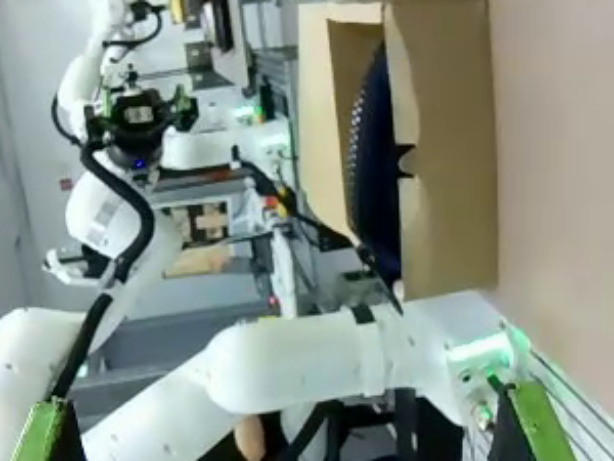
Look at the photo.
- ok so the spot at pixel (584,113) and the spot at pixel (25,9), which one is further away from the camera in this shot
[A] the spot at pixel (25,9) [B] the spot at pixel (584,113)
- A
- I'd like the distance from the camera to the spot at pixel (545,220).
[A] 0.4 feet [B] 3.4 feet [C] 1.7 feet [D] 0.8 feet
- C
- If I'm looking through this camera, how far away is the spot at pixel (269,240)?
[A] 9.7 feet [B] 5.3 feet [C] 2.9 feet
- A
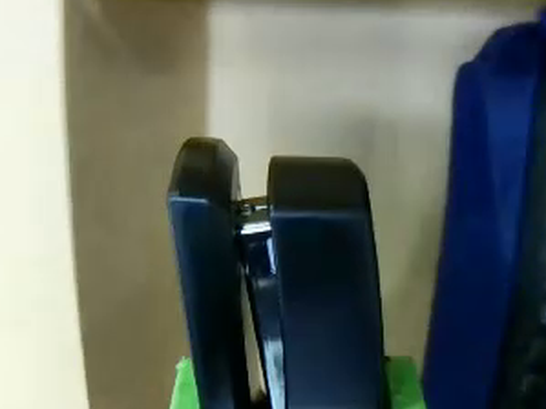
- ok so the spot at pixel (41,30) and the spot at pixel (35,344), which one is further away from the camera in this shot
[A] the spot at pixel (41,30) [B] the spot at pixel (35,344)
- B
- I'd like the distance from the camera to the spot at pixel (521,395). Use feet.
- 0.5 feet
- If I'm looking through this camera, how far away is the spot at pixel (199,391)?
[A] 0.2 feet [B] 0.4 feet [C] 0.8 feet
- B
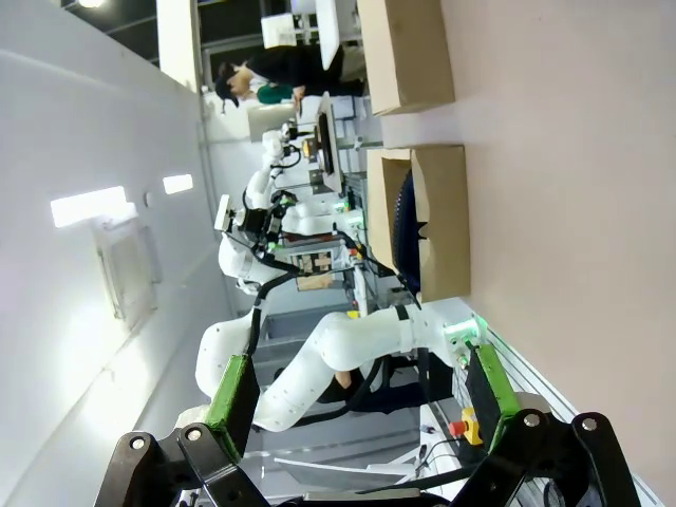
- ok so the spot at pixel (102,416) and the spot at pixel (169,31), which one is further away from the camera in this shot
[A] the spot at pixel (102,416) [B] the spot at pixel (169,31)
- B
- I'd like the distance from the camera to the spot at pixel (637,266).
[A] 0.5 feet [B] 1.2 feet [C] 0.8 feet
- C
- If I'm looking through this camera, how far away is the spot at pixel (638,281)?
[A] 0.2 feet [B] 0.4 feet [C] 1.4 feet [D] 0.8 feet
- D
